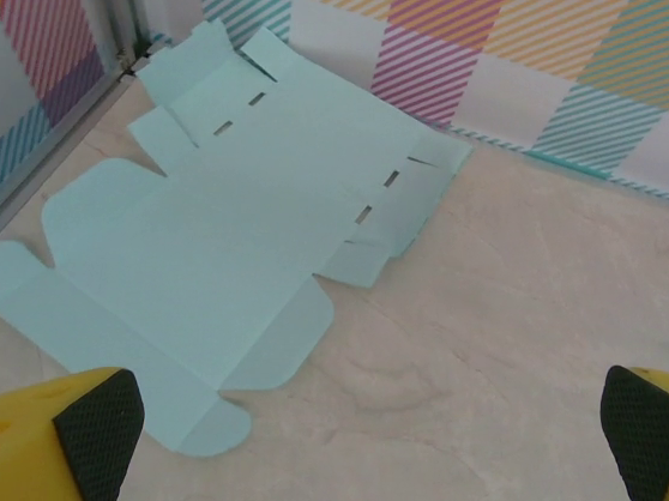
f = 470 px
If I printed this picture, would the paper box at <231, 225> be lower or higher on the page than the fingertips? Higher.
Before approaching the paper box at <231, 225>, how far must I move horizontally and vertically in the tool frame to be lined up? 10.4 centimetres to the left, 9.3 centimetres down.
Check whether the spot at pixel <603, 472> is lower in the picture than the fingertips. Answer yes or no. Yes.
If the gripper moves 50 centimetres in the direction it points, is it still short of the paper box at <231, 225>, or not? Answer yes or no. No.
